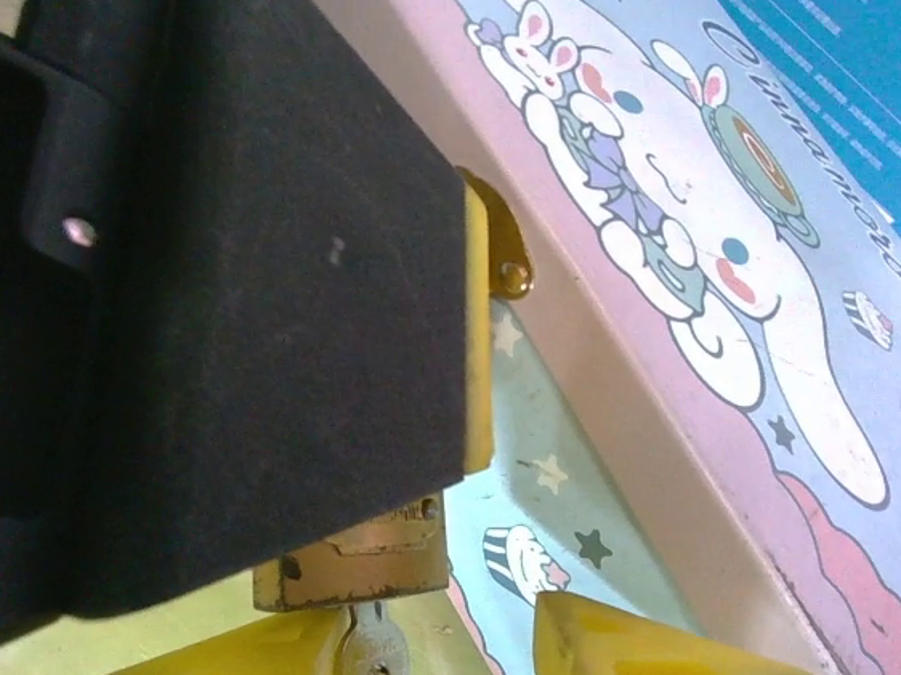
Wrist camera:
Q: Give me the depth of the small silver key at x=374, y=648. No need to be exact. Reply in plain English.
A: Estimated at 87 millimetres.
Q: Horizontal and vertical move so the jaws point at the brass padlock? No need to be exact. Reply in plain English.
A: The move is 7 millimetres to the left and 16 millimetres up.
